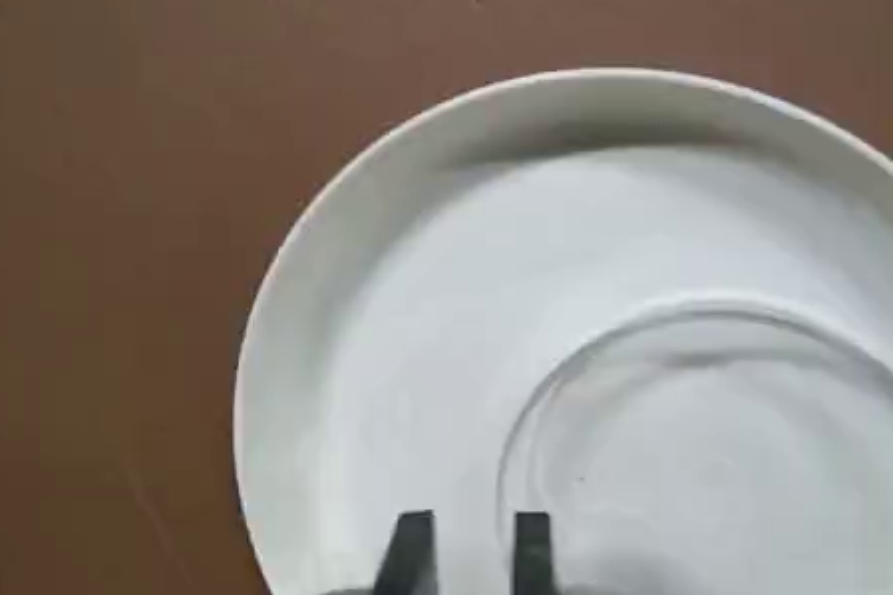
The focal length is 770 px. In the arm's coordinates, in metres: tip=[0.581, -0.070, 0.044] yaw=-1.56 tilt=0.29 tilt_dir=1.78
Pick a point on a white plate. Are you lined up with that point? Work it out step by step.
White plate: at (545, 209)
Where the gripper would land: (530, 473)
Gap right in the picture ≈ 0.004 m
Gap up in the picture ≈ 0.066 m
Picture right, in the arm's axes = (cos(yaw), sin(yaw)) = (cos(-1.56), sin(-1.56)) = (0.011, -1.000)
Picture up, in the arm's axes = (-sin(yaw), cos(yaw)) = (1.000, 0.011)
Move = gap right · picture right + gap up · picture up = 0.004 · (0.011, -1.000) + 0.066 · (1.000, 0.011) = (0.066, -0.003) m
Target = tip + move = (0.581, -0.070) + (0.066, -0.003) = (0.647, -0.073) m
Distance to move = √(0.066² + (-0.003)²) = 0.066 m
Lined up (within 0.02 m)? 0.066 ≥ 0.02, so no
